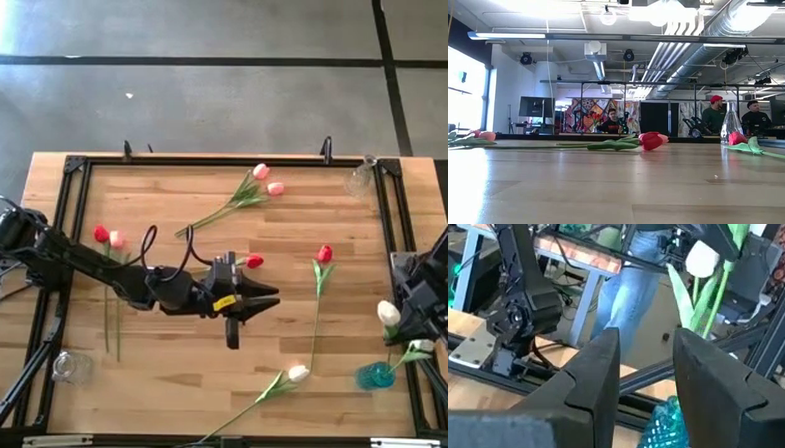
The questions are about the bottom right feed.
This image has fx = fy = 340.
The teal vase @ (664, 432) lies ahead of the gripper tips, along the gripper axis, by 8 inches.
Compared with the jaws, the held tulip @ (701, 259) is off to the right.
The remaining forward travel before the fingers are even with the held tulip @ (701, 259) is 9 inches.
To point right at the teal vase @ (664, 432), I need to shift 2 inches to the right and 9 inches down.
